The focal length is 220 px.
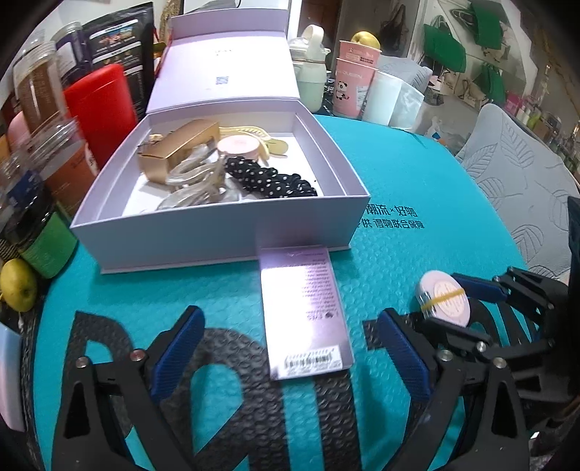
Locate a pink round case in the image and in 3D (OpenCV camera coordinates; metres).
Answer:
(239,146), at (-0.056, -0.111, 0.229)

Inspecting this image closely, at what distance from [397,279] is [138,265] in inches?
8.41

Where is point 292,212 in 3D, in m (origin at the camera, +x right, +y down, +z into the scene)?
(0.003, -0.020, 0.140)

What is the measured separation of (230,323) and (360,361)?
3.57 inches

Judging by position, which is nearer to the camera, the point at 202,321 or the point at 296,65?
the point at 202,321

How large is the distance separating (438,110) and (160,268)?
7.593 feet

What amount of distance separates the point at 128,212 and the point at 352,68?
1.425ft

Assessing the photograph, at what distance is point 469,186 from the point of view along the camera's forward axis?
296 mm

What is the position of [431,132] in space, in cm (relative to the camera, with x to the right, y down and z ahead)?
(130.8, -103.3, 152.8)

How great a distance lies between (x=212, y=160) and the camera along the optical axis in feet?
0.801

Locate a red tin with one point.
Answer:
(98,108)

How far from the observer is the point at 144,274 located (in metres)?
0.150

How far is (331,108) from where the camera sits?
0.420 m

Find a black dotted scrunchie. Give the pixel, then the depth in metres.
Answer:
(272, 181), 0.196 metres

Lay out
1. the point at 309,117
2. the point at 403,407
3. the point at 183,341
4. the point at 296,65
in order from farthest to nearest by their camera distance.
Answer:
the point at 296,65 > the point at 309,117 > the point at 403,407 > the point at 183,341

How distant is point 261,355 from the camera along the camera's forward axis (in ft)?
0.419

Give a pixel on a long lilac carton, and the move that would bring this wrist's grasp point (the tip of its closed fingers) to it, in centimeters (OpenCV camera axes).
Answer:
(304, 308), offset (1.0, 0.4, 0.3)

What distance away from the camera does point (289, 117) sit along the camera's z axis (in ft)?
0.940

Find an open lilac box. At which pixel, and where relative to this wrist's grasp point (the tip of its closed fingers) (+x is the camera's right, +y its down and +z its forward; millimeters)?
(217, 235), offset (-47, -41, 11)

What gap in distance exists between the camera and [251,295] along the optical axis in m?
0.152

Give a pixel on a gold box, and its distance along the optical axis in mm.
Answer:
(177, 148), 193 mm

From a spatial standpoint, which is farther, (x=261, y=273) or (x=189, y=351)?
(x=261, y=273)

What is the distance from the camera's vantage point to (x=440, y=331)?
11.5cm
